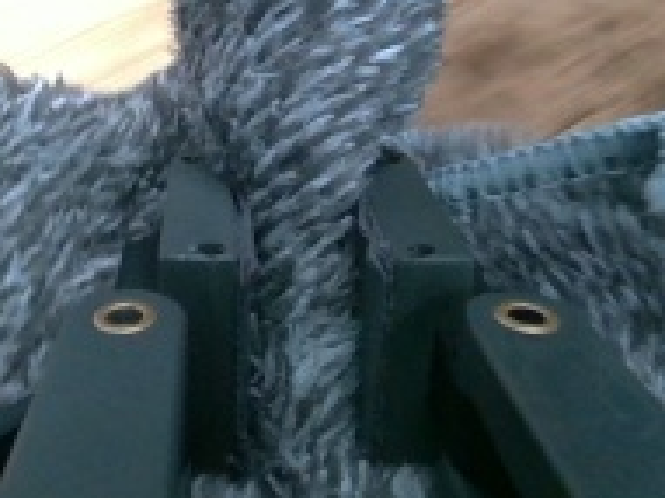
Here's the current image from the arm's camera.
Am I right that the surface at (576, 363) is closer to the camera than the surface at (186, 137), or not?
yes
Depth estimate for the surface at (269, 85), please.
0.097 metres, roughly.
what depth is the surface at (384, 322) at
That's 0.085 metres.
